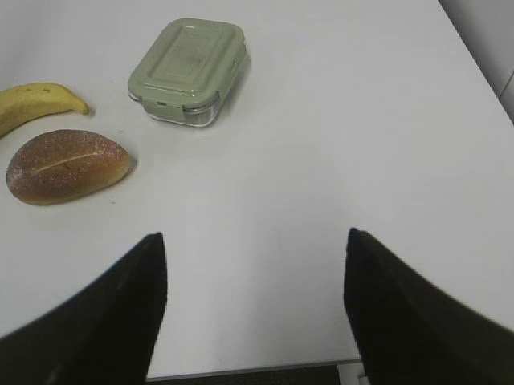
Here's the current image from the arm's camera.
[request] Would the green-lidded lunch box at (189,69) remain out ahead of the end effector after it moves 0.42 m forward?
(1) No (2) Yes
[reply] (1) No
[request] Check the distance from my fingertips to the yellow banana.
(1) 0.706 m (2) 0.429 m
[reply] (2) 0.429 m
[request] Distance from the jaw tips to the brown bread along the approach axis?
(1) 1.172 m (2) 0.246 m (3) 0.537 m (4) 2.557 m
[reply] (2) 0.246 m
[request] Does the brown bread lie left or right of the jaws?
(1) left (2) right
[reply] (1) left
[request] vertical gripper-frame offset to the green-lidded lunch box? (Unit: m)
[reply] 0.004 m up
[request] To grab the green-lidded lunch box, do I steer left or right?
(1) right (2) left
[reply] (2) left
